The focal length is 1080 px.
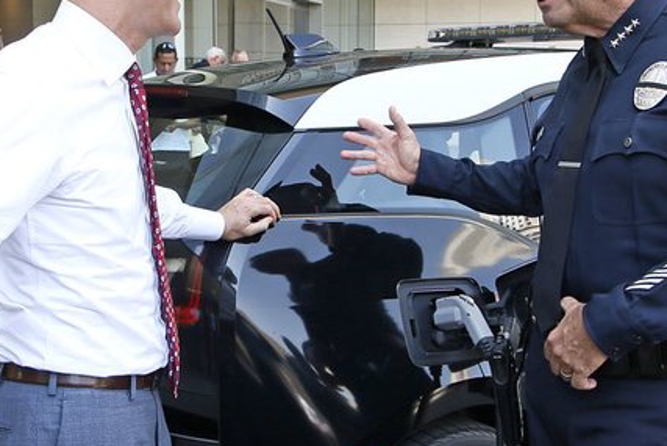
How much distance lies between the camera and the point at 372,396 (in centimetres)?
251

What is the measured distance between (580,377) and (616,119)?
1.62ft

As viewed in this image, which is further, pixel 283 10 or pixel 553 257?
pixel 283 10

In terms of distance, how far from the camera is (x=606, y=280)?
6.97 feet

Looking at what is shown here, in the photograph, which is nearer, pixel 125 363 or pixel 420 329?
pixel 125 363

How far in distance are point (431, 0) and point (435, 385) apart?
26.6 metres

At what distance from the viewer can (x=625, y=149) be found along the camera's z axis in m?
2.08

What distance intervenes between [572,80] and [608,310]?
0.61 metres

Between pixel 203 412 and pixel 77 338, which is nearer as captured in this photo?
pixel 77 338

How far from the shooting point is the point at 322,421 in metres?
2.45

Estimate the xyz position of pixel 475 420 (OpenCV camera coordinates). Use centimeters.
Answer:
(36, 51, 279)

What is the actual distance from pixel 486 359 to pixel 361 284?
15.8 inches

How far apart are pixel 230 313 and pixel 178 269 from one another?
17cm

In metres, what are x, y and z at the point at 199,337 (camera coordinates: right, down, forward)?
(-0.31, 0.26, 2.46)

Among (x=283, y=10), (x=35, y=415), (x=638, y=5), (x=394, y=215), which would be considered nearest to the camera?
(x=35, y=415)

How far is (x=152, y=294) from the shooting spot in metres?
1.92

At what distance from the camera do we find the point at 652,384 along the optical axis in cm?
209

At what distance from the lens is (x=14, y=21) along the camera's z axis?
11923 millimetres

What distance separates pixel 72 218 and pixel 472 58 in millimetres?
1782

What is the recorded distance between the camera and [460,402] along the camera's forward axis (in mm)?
2672

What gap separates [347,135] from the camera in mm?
2563

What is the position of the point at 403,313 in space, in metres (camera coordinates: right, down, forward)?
(0.15, 0.20, 2.37)

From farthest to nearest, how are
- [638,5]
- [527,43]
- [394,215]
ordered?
[527,43]
[394,215]
[638,5]
